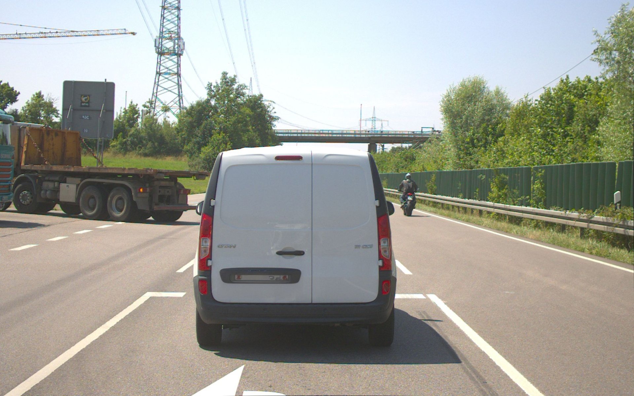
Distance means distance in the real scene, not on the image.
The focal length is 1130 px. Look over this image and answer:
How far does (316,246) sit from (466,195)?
4157 cm

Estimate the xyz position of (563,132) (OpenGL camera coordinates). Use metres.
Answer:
(9.03, 2.21, -41.13)

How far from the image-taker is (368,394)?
7962 millimetres

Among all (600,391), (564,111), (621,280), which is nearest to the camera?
(600,391)

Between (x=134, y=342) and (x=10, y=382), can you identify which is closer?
(x=10, y=382)

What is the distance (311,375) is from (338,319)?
2.42 feet

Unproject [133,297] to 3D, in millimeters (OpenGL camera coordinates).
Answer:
(-2256, -1275, -14042)

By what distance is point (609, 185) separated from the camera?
2596 cm

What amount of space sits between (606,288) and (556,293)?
117 centimetres

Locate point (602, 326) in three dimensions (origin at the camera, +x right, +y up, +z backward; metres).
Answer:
(2.95, -1.36, -11.62)

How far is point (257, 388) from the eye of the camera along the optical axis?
8252 millimetres

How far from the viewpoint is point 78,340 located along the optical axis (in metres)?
10.4

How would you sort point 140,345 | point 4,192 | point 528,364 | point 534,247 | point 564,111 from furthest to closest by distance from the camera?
point 564,111 > point 4,192 > point 534,247 > point 140,345 > point 528,364

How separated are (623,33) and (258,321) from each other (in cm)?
2391

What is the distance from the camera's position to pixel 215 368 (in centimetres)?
892

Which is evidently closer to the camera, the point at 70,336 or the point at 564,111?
the point at 70,336

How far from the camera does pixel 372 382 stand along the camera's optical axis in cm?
848

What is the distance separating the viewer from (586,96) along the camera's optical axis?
4144 centimetres

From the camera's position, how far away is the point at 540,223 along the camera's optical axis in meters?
32.0

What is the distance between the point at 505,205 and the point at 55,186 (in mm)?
15236

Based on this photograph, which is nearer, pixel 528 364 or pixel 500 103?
pixel 528 364

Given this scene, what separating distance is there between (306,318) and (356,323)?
41 cm

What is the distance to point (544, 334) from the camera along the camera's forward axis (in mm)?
11038
